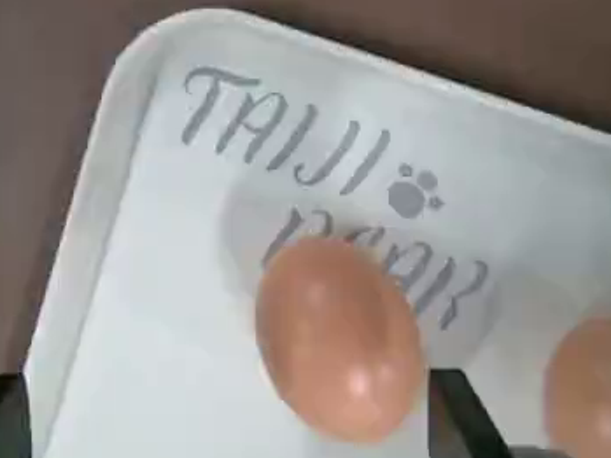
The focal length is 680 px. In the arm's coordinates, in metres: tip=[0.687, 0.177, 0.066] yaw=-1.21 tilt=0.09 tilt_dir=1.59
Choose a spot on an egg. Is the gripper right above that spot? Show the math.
Egg: pixel (333, 319)
Where the gripper would land: (249, 328)
Error right in the image ≈ 0.023 m
Error up in the image ≈ 0.007 m
Image right, in the arm's axes = (cos(yaw), sin(yaw)) = (cos(-1.21), sin(-1.21)) = (0.353, -0.936)
Image up, in the arm's axes = (-sin(yaw), cos(yaw)) = (0.936, 0.353)
Move = error right × image right + error up × image up = 0.023 × (0.353, -0.936) + 0.007 × (0.936, 0.353) = (0.015, -0.019) m
New position = tip + move = (0.687, 0.177) + (0.015, -0.019) = (0.702, 0.158) m
Distance to move = √(0.015² + (-0.019)²) = 0.024 m
Lined up (within 0.02 m)? 0.024 ≥ 0.02, so no
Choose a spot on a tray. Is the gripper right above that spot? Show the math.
Tray: pixel (247, 133)
Where the gripper would land: (249, 328)
Error right in the image ≈ -0.003 m
Error up in the image ≈ 0.051 m
Image right, in the arm's axes = (cos(yaw), sin(yaw)) = (cos(-1.21), sin(-1.21)) = (0.353, -0.936)
Image up, in the arm's axes = (-sin(yaw), cos(yaw)) = (0.936, 0.353)
Move = error right × image right + error up × image up = -0.003 × (0.353, -0.936) + 0.051 × (0.936, 0.353) = (0.047, 0.021) m
New position = tip + move = (0.687, 0.177) + (0.047, 0.021) = (0.734, 0.198) m
Distance to move = √(0.047² + 0.021²) = 0.051 m
Lined up (within 0.02 m)? 0.051 ≥ 0.02, so no
